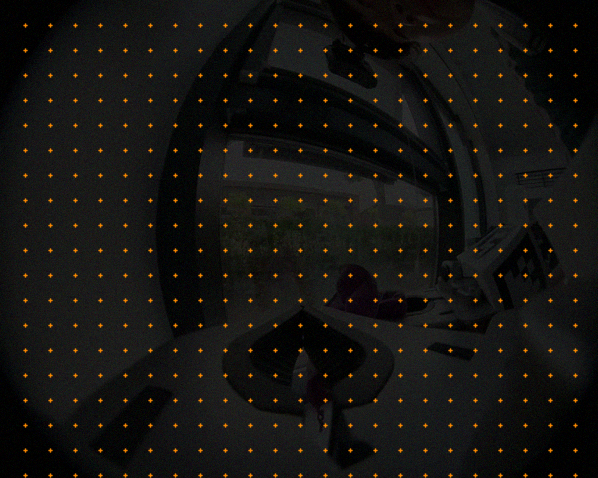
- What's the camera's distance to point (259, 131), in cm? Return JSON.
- {"value_cm": 23.0}
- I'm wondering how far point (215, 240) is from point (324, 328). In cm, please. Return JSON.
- {"value_cm": 20.7}
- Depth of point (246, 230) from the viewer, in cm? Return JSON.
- {"value_cm": 26.6}
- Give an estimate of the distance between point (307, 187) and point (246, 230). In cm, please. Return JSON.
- {"value_cm": 16.1}
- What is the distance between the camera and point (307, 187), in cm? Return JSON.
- {"value_cm": 30.3}
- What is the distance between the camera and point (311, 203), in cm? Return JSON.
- {"value_cm": 31.0}
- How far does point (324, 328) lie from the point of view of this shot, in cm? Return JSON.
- {"value_cm": 7.5}
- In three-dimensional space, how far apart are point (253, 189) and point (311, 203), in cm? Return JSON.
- {"value_cm": 12.8}
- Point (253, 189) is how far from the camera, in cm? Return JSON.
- {"value_cm": 26.5}
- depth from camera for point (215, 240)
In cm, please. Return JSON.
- {"value_cm": 20.8}
